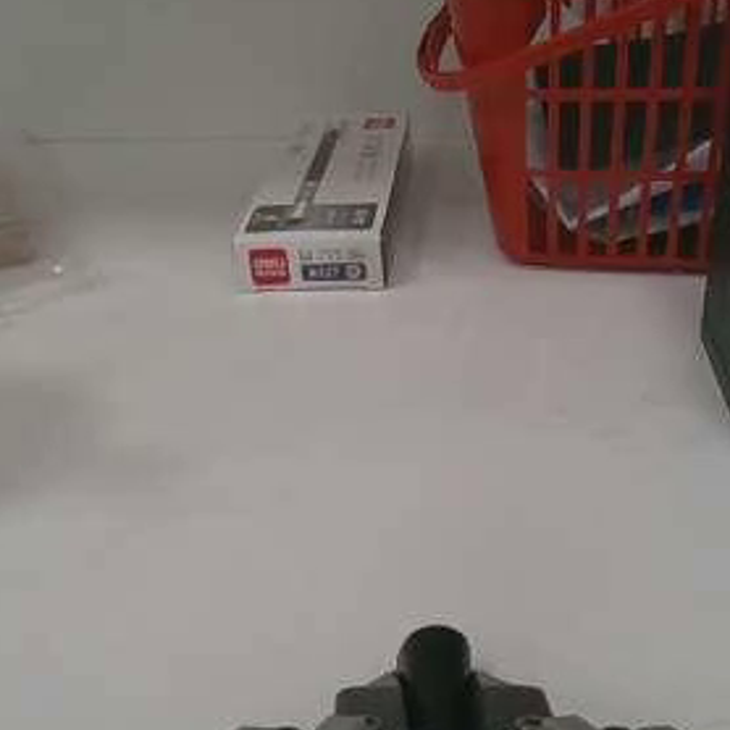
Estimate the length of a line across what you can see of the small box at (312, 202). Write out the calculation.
True size ~ 5.8 cm
Edge pixels: (250, 202), (392, 202)
Apparent size = 392 - 250 = 142 px
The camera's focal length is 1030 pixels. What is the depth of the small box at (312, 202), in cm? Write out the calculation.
Distance = focal length * true size / apparent size = 1030 * 5.8 / 142 = 42.1 cm
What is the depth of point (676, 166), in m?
0.36
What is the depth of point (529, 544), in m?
0.27
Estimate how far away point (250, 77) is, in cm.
53.7
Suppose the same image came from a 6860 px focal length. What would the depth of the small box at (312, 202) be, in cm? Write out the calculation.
Distance = focal length * true size / apparent size = 6860 * 5.8 / 142 = 280.2 cm
